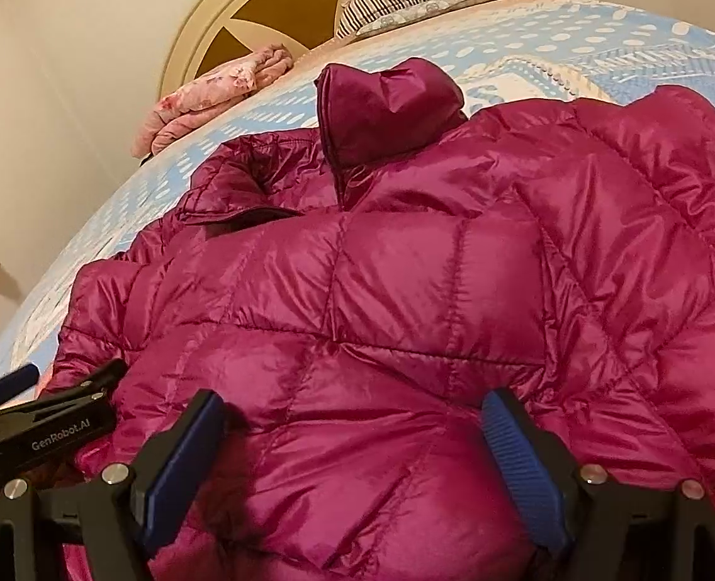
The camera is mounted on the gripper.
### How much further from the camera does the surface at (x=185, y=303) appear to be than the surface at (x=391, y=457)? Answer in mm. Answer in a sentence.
My estimate is 77 mm.

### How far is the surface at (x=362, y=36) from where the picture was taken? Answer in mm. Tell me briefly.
Approximately 1033 mm.

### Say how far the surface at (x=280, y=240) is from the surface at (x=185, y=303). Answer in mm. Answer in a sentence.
I get 59 mm.

